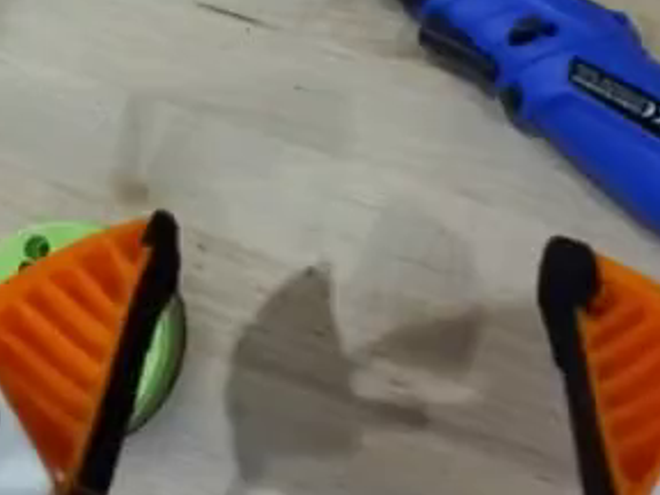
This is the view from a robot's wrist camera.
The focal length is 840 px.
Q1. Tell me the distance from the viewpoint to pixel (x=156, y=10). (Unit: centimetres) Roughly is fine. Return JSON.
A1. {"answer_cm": 35}

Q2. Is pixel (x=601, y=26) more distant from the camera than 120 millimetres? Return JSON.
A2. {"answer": true}

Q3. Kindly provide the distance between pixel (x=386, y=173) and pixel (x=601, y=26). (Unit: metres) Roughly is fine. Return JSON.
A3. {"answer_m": 0.10}

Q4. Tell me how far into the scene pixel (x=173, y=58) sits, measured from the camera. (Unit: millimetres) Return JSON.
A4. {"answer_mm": 349}

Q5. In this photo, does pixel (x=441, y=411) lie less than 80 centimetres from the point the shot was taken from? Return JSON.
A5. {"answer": true}

